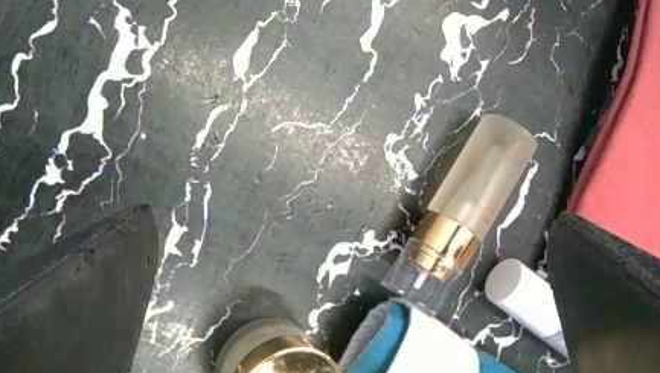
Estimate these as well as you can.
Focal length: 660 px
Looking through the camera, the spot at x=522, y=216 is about 421 millimeters away.
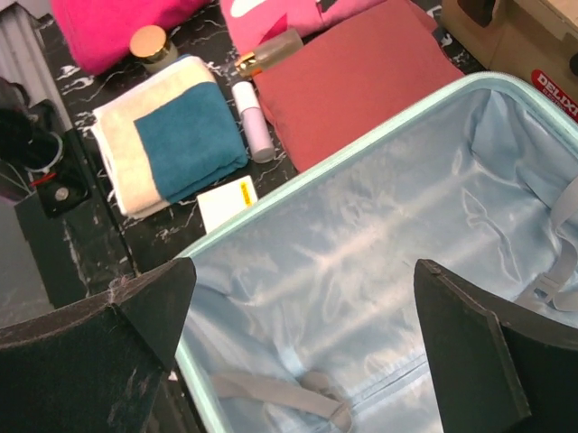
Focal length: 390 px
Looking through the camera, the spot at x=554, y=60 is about 382 millimeters away.
